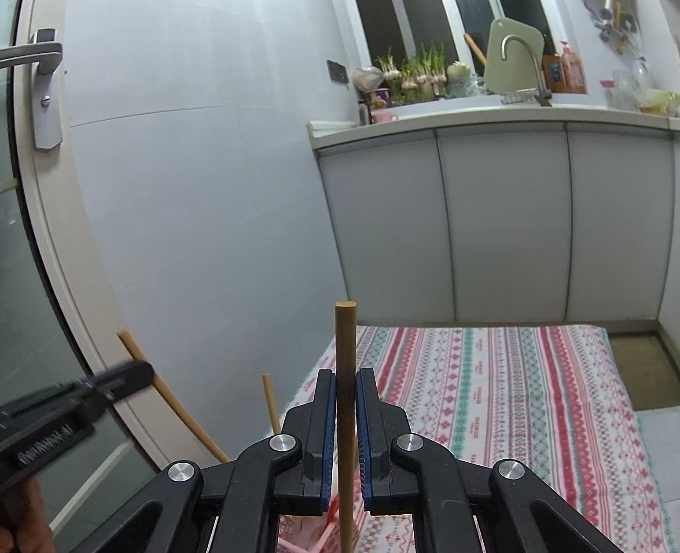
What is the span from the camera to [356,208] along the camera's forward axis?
3.426ft

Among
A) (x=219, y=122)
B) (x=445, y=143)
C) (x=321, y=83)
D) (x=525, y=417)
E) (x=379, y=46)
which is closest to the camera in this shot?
(x=525, y=417)

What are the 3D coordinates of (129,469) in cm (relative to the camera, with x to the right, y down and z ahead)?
(-29.5, 26.2, 32.7)

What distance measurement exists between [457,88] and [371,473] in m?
1.59

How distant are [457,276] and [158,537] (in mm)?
1066

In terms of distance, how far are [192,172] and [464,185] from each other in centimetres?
73.3

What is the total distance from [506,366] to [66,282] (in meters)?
0.67

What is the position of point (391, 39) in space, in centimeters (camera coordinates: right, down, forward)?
(24.5, -116.5, 129.5)

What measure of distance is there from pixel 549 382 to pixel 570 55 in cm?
149.4

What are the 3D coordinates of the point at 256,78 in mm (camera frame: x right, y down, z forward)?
(-225, -535, 749)

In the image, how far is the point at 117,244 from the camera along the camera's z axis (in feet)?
1.49

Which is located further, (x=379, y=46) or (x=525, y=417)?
(x=379, y=46)

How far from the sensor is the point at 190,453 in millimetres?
418

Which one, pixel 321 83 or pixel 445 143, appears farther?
pixel 321 83

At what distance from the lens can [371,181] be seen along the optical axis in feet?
3.26

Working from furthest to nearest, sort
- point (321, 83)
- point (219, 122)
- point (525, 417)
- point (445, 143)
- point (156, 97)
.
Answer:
point (321, 83)
point (445, 143)
point (219, 122)
point (156, 97)
point (525, 417)

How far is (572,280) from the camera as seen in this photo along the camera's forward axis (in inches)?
34.60

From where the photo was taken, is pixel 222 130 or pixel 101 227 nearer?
pixel 101 227

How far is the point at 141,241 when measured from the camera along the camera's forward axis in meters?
0.50

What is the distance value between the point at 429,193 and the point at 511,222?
268 mm

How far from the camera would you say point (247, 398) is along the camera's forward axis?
0.72 m

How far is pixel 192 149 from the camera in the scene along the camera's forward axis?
59.4 cm

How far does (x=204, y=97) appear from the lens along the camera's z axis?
0.60 m
